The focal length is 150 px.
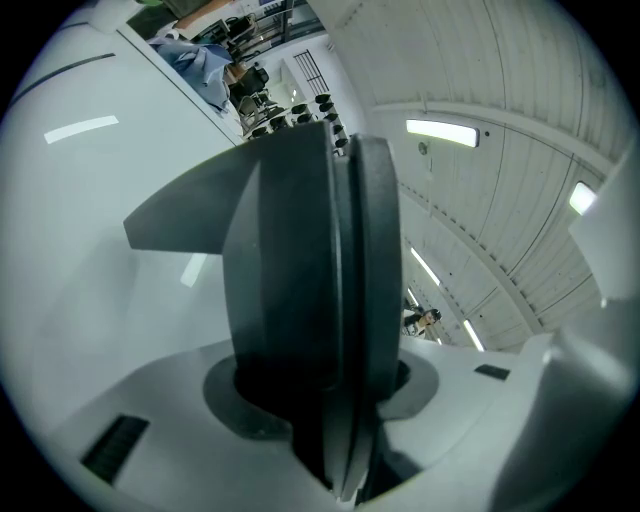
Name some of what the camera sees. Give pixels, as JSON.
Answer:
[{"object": "dark handset", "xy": [285, 269]}]

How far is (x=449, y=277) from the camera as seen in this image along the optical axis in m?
3.087

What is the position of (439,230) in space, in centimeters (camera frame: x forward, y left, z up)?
(273.4, -254.2, 56.0)

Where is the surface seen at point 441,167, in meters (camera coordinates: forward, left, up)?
(1.853, -1.954, 1.446)

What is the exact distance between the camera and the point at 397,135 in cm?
239.2

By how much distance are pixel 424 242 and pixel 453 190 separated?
6.502 ft

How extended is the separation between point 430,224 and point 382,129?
95.69 inches

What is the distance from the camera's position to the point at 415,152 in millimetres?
2241

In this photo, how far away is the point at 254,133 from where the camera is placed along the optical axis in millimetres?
1914

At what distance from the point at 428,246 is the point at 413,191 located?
150.2 cm

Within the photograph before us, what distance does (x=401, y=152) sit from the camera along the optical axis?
2.646 meters

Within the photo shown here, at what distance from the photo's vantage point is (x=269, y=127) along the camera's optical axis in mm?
1902

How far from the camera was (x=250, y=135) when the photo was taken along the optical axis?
1.928 meters

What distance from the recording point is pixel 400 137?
2.349 metres
